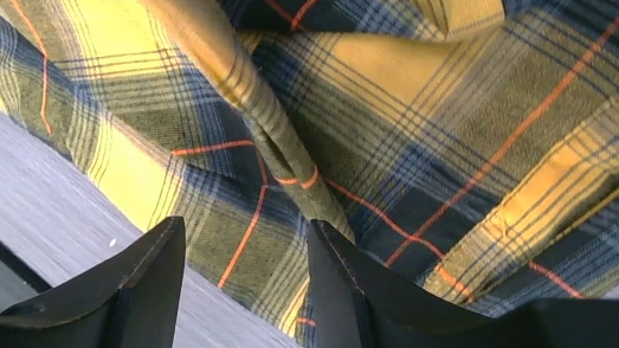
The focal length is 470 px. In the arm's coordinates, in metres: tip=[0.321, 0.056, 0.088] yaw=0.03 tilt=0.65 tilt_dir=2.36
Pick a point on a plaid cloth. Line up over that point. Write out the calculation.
Plaid cloth: at (394, 66)
Spot straight below the gripper: (292, 182)
Offset right in the image ~ 0.030 m
Offset up in the image ~ 0.046 m
Image right, in the arm's axes = (cos(yaw), sin(yaw)) = (cos(0.03), sin(0.03)) = (1.000, 0.030)
Image up, in the arm's axes = (-sin(yaw), cos(yaw)) = (-0.030, 1.000)
Move = offset right * image right + offset up * image up = 0.030 * (1.000, 0.030) + 0.046 * (-0.030, 1.000) = (0.029, 0.047) m
Goal = tip + move = (0.321, 0.056) + (0.029, 0.047) = (0.350, 0.103) m
Distance to move = sqrt(0.029**2 + 0.047**2) = 0.055 m
Already lined up (within 0.02 m)? 0.055 >= 0.02, so no
